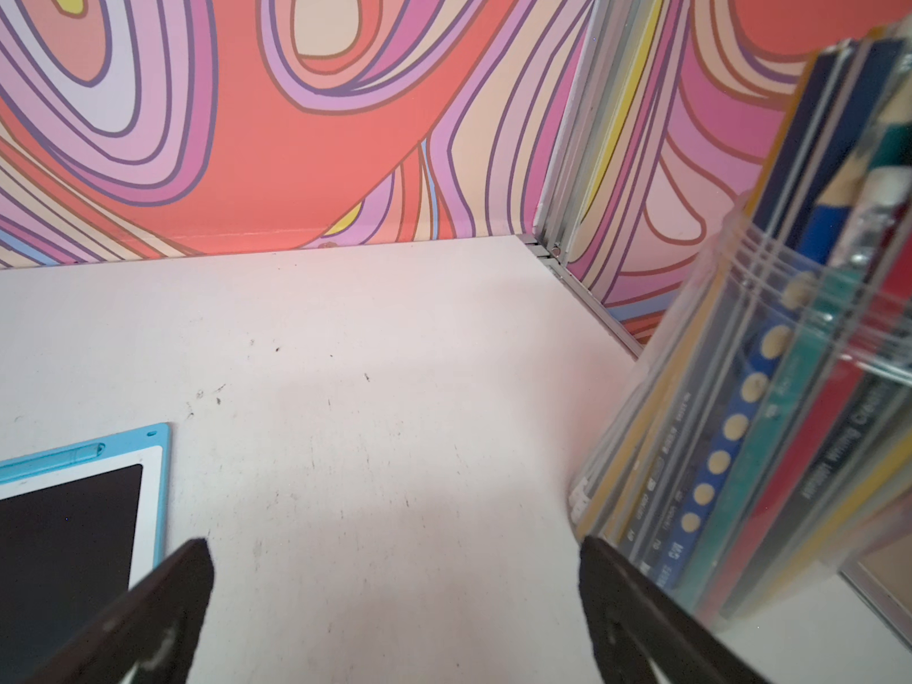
Q: Break down the path from the hand to the pencil cup seen at (788, 414) into its three gripper-frame parts. (in inches) Reply in plain English.
A: The pencil cup seen at (788, 414) is 4.2in right, 0.9in up and 1.1in forward.
Q: So is the blue tablet seen at (6, 533) left of the fingers, or right of them? Reply in plain English.
A: The answer is left.
Q: How deep is the blue tablet seen at (6, 533) relative to the fingertips, in the gripper's pointing direction in inches? Reply in plain English.
A: Estimated 2.3in.
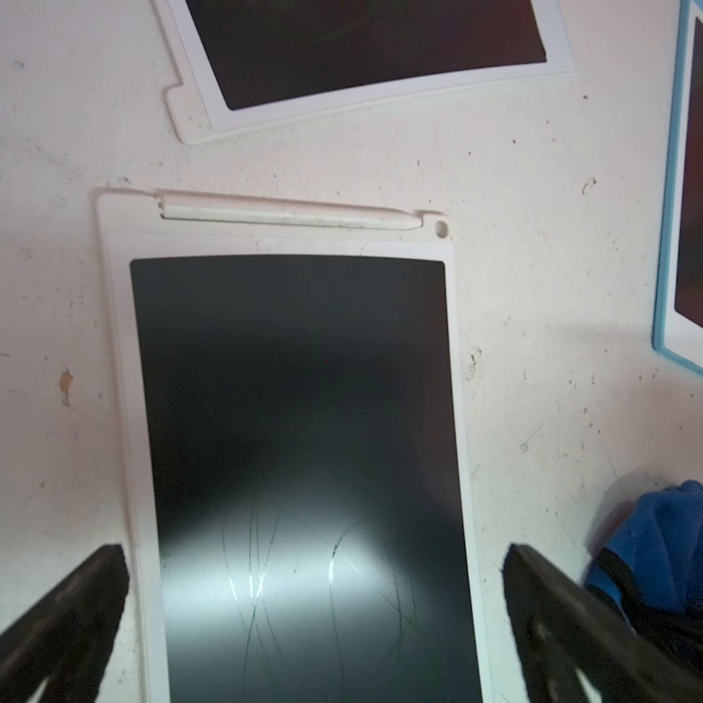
Q: Break down the path from the hand to the white-framed drawing tablet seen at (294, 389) into its three gripper-frame parts. (in inches) Reply in plain English.
A: The white-framed drawing tablet is 0.2in left, 0.0in up and 2.9in forward.
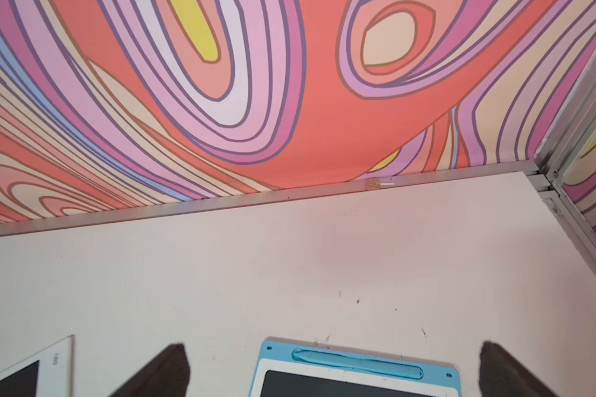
Q: Break down the path from the hand to the blue stylus into its three gripper-frame parts. (in inches) Reply in plain English.
A: The blue stylus is 0.5in right, 7.3in down and 5.2in forward.
